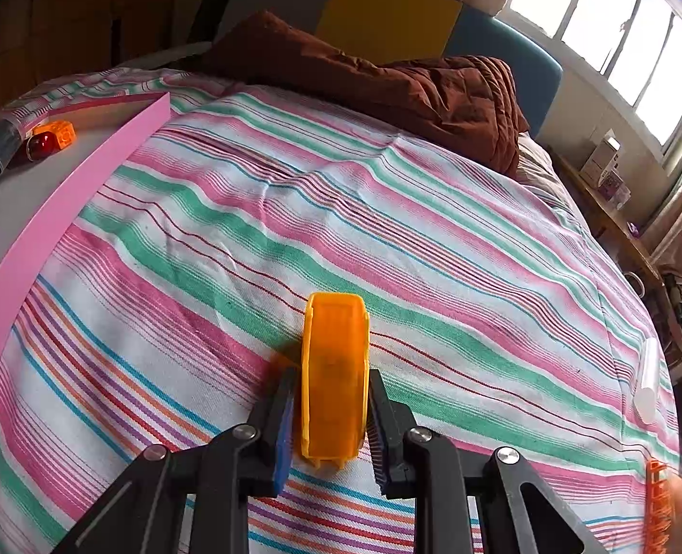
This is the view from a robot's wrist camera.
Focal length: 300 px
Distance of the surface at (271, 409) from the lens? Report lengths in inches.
I'd estimate 3 inches.
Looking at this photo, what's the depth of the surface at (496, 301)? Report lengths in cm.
I'd estimate 19 centimetres.
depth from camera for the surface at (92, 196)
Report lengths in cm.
The depth is 14 centimetres.
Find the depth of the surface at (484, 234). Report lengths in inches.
The surface at (484, 234) sits about 10 inches away.
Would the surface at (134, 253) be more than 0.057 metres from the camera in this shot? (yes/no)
yes
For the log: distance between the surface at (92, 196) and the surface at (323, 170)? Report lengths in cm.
About 17 centimetres apart.
